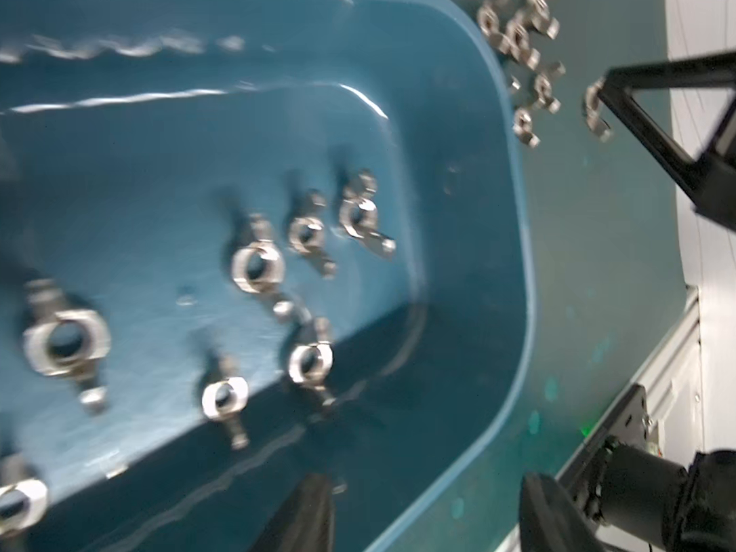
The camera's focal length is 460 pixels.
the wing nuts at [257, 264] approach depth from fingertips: 9.4 centimetres
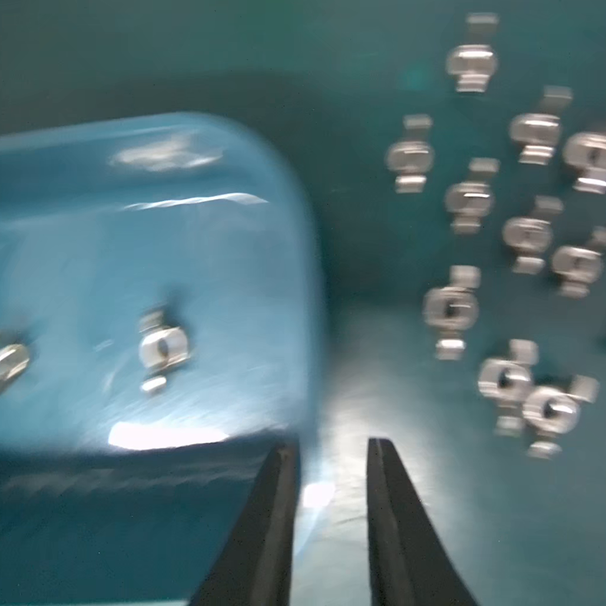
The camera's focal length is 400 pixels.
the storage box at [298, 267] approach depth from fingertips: 11.8 centimetres
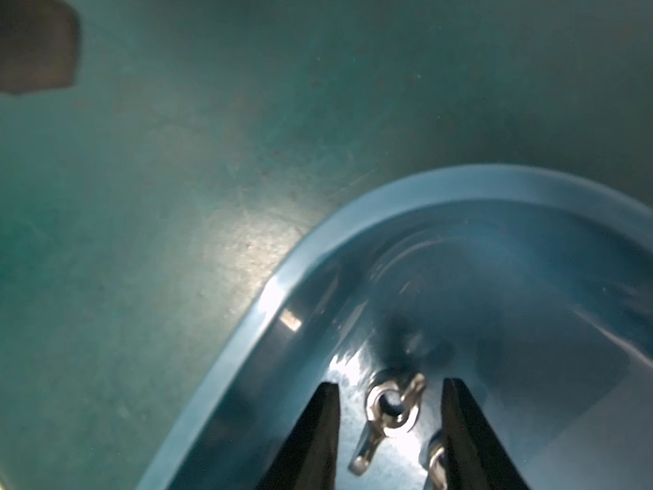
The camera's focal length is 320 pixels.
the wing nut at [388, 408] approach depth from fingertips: 2.1 centimetres
